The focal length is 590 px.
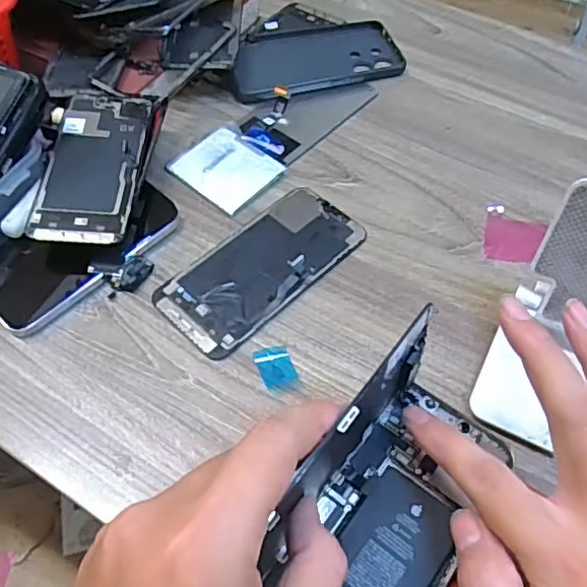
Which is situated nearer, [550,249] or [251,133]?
[550,249]

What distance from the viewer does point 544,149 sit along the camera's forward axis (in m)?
0.505

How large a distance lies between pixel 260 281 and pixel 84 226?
127 mm

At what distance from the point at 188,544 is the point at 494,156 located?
0.428 m

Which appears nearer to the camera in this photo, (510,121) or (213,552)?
(213,552)

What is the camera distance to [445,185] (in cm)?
47.8

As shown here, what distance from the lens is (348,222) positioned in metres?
0.451

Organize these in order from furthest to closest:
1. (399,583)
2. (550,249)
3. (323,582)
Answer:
(550,249), (399,583), (323,582)

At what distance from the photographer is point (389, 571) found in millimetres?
274

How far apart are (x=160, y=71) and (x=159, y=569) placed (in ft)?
1.447

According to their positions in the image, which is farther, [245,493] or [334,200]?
[334,200]

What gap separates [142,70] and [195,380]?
28.5 cm

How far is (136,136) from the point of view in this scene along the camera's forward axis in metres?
0.448

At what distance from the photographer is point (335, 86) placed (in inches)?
21.42

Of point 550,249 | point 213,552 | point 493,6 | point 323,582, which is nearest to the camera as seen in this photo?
point 213,552

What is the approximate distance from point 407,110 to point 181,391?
32.4 cm

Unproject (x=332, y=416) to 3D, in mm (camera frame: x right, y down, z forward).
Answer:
(16, 49, 233)

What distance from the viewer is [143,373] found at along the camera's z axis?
382 millimetres

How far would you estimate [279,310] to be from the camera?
40.8 centimetres

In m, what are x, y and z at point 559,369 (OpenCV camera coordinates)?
(0.111, 0.032, 0.245)

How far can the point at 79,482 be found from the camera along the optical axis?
0.342 m

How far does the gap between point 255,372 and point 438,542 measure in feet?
0.510

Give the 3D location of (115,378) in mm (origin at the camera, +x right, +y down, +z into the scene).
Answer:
(-116, 55, 380)
